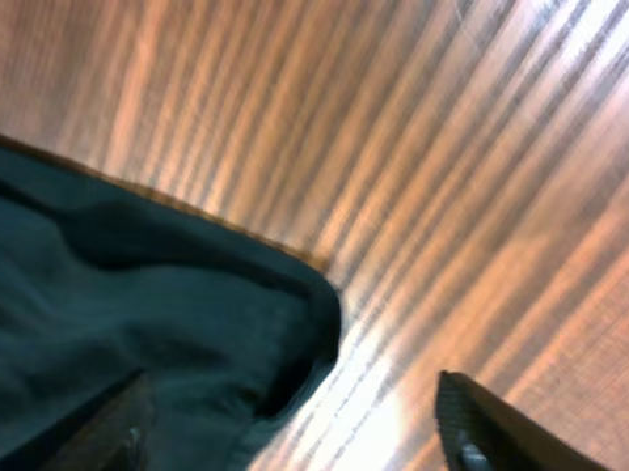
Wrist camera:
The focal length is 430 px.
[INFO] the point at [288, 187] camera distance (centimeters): 11.1
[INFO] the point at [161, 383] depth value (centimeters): 13.1
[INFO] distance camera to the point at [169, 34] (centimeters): 9.5
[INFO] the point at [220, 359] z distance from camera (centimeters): 12.8
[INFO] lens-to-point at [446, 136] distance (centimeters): 10.6
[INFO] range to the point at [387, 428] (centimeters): 14.8
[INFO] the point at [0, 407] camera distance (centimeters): 13.8
